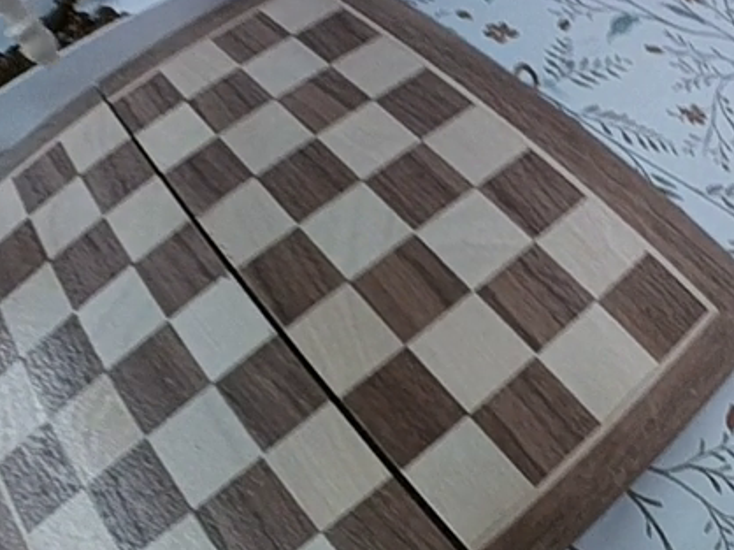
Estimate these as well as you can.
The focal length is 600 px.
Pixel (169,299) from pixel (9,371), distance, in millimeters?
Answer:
74 mm
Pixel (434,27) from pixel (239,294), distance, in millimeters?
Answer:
154 mm
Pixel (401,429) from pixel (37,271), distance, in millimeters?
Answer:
161 mm
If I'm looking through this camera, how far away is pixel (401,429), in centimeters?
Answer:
18.0 cm
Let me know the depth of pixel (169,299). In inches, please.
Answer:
8.2 in
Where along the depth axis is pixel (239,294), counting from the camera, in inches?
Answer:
8.1 in
